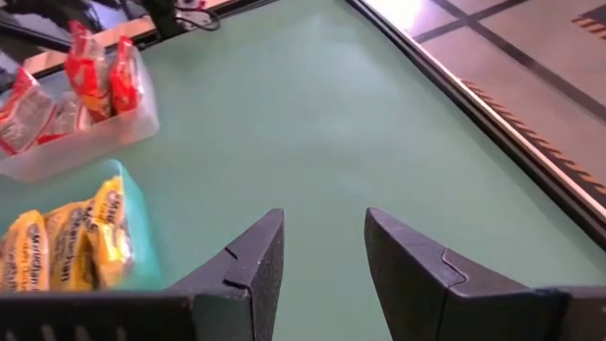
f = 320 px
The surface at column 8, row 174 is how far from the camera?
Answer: 51.1 centimeters
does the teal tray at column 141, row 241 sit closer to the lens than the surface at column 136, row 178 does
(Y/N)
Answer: Y
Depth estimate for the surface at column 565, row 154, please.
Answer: 142.2 centimeters
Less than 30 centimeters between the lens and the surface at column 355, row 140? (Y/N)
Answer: N
